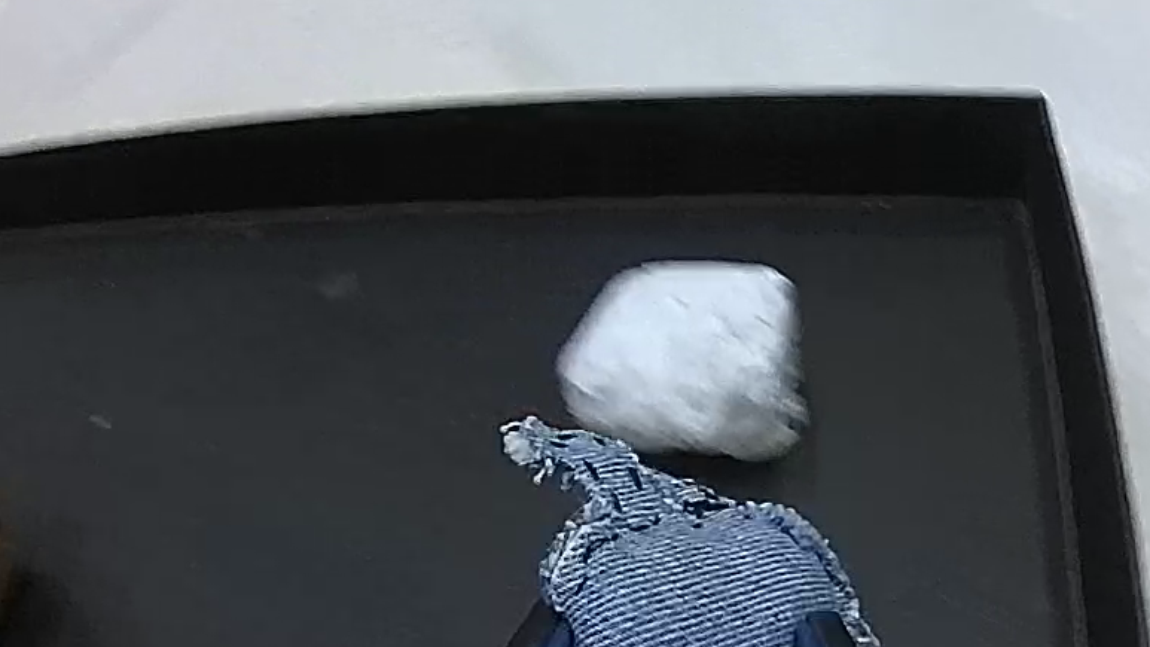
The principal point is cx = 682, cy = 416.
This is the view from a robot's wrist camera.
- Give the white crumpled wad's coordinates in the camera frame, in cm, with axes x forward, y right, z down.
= (22.0, -0.1, -0.1)
